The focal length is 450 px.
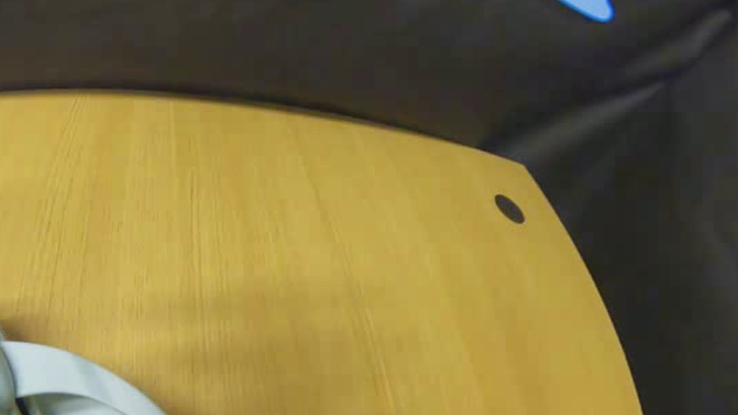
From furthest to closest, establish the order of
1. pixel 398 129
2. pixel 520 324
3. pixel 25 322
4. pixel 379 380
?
pixel 398 129 > pixel 520 324 > pixel 379 380 > pixel 25 322

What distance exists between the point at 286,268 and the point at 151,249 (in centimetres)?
11.2

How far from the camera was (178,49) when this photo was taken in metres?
0.419

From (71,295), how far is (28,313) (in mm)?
36

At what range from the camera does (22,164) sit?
0.316 metres

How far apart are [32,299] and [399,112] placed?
49.1 cm

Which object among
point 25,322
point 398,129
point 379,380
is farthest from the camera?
point 398,129

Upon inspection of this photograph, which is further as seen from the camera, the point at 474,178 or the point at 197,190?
the point at 474,178

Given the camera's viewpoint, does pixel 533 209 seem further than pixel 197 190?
Yes

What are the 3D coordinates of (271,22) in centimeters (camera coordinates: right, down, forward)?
(-8.4, -23.0, 42.6)

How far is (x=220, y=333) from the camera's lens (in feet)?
0.925

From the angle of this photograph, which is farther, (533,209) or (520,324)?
(533,209)

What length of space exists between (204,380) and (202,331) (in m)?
0.042

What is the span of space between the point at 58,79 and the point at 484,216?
1.779ft

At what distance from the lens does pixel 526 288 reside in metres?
0.498

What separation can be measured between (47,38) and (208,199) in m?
0.278

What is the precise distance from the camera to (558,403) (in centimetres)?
38.9

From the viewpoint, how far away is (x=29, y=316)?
222 millimetres

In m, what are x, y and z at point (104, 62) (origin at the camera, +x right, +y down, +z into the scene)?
(-0.263, -0.204, 0.398)

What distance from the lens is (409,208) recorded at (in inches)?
19.52

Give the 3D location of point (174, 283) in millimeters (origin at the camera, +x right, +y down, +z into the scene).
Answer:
(-143, 61, 295)

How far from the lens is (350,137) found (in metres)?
0.556

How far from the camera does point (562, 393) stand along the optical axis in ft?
1.323
